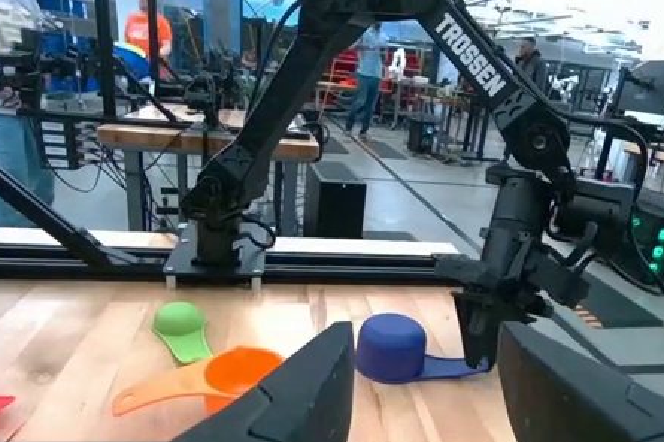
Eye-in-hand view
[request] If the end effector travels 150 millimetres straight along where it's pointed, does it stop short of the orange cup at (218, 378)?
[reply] Yep
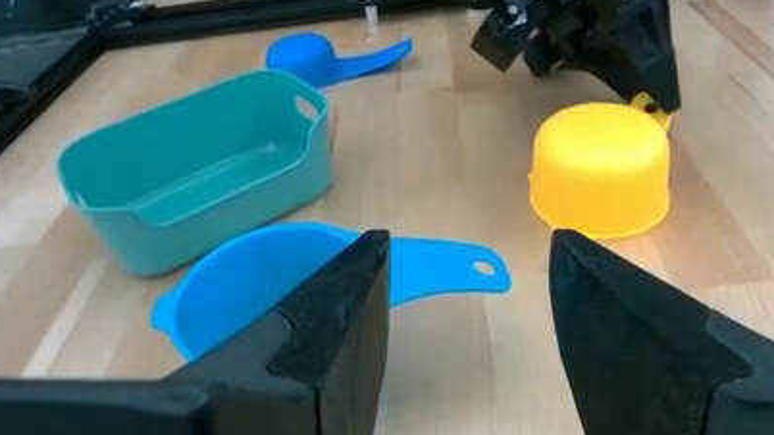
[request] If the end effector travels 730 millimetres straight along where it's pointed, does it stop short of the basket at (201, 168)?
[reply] Nope
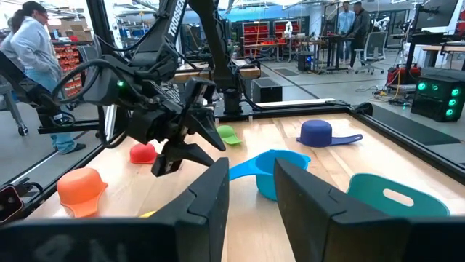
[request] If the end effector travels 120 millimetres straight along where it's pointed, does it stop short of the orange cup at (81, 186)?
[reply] Yep
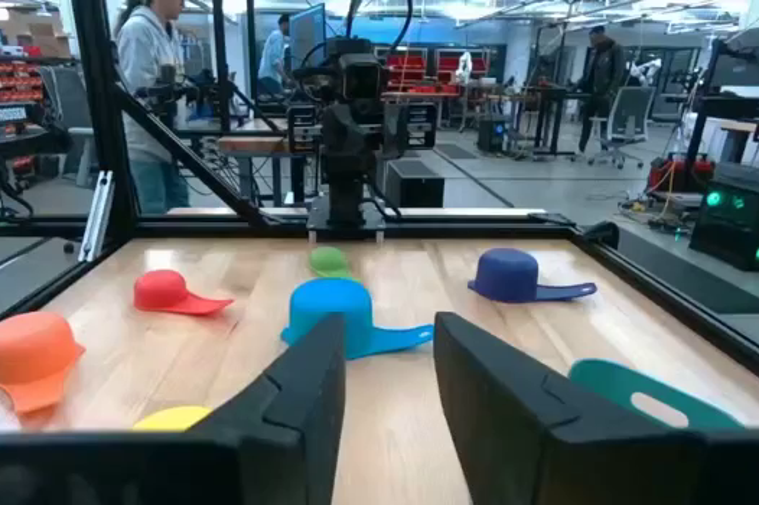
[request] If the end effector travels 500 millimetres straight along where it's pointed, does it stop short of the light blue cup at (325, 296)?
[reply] Nope
